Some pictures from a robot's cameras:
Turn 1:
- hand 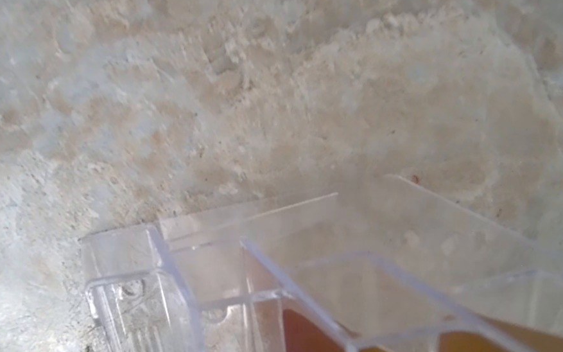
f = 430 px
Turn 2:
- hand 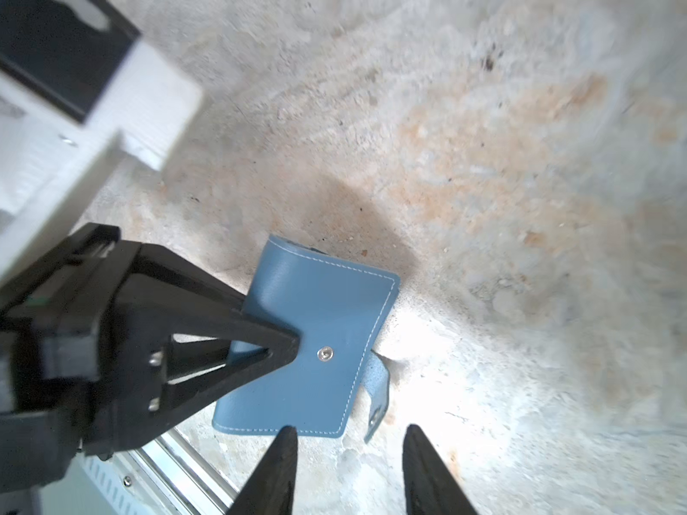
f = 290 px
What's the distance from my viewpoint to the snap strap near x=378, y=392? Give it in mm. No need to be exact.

167

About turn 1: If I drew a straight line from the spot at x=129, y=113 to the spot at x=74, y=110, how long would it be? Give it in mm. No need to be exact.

15

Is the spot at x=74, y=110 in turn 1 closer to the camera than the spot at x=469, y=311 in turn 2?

yes

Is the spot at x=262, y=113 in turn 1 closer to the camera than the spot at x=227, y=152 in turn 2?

yes

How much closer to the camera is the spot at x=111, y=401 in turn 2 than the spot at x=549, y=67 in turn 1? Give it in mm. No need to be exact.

57

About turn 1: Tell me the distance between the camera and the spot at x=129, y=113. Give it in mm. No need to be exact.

125

